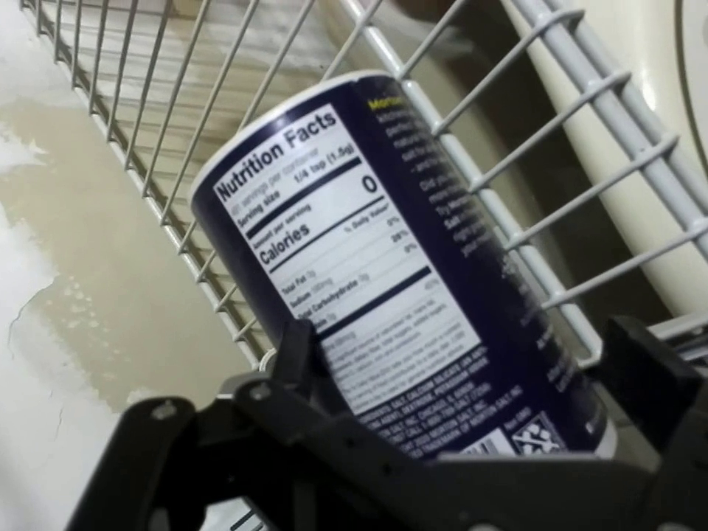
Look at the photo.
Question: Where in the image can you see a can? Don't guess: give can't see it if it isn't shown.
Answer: 398,273

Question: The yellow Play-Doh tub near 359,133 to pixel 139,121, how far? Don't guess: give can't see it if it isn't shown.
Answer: can't see it

